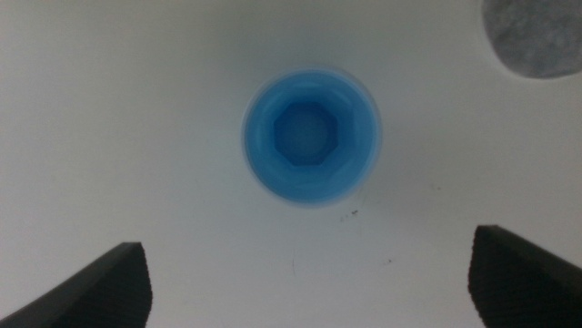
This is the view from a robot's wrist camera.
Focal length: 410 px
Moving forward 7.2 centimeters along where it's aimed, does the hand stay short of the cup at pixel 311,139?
yep

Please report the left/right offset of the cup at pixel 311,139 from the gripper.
1.0 centimeters right or so.

